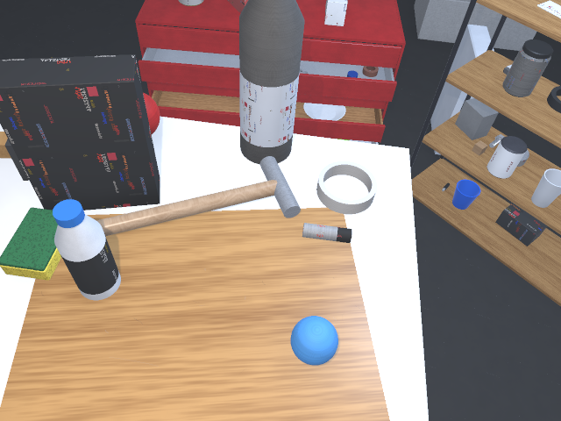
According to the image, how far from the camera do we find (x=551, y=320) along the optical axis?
54.83 inches

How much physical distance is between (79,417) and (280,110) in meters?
0.47

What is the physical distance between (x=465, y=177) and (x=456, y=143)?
27.5 cm

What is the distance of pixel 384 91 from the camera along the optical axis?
1.55m

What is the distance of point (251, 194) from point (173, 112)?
3.427 ft

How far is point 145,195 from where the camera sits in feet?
2.29

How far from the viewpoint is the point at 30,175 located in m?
0.63

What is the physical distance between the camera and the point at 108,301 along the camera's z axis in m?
0.61

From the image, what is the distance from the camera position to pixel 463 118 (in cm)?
152.7

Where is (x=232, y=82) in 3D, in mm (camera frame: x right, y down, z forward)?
(-158, -421, 1559)

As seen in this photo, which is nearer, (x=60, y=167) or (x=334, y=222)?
(x=60, y=167)

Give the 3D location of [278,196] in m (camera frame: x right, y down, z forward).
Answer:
(-0.003, -0.021, 0.714)

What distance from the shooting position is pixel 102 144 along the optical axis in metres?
0.61

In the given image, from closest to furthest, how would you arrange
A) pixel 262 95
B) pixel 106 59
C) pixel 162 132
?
1. pixel 106 59
2. pixel 262 95
3. pixel 162 132

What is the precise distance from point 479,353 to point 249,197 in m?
0.95

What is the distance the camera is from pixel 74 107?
0.56 m

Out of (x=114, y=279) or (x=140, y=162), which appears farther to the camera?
(x=140, y=162)
